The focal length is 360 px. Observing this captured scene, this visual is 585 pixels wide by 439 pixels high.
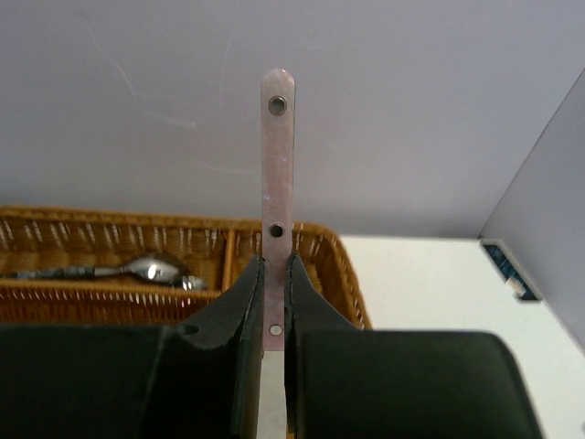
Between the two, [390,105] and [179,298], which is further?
[390,105]

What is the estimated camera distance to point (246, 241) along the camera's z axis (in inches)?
16.19

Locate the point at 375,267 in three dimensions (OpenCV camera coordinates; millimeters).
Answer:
(107, 55, 463)

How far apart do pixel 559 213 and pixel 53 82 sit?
608 mm

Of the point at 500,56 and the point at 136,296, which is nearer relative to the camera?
the point at 136,296

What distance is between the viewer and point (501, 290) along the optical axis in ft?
1.52

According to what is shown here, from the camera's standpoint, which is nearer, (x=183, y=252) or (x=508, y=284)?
(x=183, y=252)

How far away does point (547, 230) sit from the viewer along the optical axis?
0.46 metres

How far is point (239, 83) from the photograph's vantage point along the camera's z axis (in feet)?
1.29

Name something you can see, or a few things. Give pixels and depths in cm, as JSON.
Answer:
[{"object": "pink knife", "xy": [277, 165], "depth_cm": 12.4}, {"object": "spoon", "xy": [151, 269], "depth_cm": 39.1}]

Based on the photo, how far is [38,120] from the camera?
396 mm

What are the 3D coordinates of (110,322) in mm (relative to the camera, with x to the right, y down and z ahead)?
(-174, 93, 339)

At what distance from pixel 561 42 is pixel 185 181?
472mm

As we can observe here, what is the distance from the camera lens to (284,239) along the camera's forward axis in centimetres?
13.4

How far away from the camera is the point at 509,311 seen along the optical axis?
1.434 ft

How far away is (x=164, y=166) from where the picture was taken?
45.0 cm

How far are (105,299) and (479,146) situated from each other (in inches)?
18.88

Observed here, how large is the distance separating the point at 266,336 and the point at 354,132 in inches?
14.00
